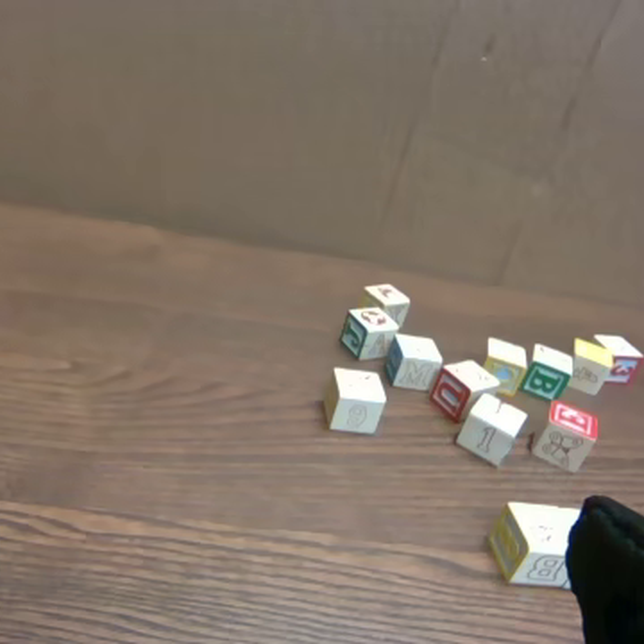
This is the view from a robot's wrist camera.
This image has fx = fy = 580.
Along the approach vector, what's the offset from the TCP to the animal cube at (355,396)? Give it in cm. Roughly 23.5 centimetres.
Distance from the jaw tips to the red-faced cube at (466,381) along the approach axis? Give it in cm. The red-faced cube at (466,381): 26.9 centimetres.
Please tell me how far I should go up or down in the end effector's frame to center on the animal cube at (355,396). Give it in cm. The up/down offset of the animal cube at (355,396) from the tool axis, in gripper coordinates, is 12.8 centimetres down.
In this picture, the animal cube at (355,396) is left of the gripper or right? I'm going with right.
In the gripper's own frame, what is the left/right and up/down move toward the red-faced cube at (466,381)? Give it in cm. Shift 14.1 centimetres to the right and 13.9 centimetres down.
